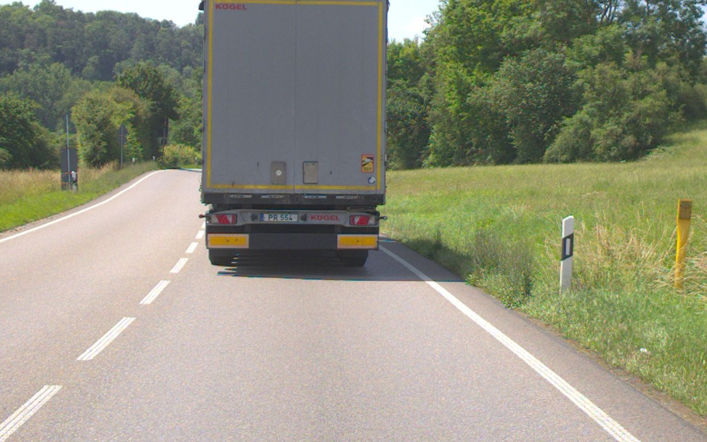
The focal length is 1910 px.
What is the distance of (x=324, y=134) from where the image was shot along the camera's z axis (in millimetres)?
25590

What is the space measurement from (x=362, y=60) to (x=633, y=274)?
6.02 metres

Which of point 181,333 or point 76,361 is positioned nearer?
point 76,361

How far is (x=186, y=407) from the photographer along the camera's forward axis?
1212 centimetres

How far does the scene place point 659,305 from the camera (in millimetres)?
18023

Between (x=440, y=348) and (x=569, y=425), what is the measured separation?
474 cm

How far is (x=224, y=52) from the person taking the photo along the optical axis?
25522 millimetres

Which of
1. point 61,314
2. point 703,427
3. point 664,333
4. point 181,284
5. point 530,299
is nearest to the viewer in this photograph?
point 703,427

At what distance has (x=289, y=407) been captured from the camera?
39.6ft

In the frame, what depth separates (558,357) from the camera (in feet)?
50.9

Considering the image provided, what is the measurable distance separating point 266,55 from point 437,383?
1259 centimetres

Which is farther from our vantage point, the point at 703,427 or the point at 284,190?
the point at 284,190

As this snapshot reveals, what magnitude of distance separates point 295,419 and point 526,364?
12.1 ft

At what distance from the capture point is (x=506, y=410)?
12265 mm

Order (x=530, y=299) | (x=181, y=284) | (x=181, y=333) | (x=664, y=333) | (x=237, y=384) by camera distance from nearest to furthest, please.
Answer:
(x=237, y=384) < (x=664, y=333) < (x=181, y=333) < (x=530, y=299) < (x=181, y=284)

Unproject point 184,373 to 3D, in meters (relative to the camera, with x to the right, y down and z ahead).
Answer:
(-1.25, 1.11, 14.09)

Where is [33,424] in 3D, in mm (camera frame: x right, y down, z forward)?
(-1874, 1184, 11205)

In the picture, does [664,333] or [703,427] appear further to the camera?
[664,333]

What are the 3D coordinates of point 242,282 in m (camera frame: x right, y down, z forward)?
(-1.43, 0.79, 24.67)

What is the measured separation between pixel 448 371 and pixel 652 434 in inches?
137

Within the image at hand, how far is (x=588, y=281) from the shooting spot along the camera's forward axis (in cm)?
2106

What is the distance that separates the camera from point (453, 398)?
12.7 metres

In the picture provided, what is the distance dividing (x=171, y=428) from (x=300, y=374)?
125 inches
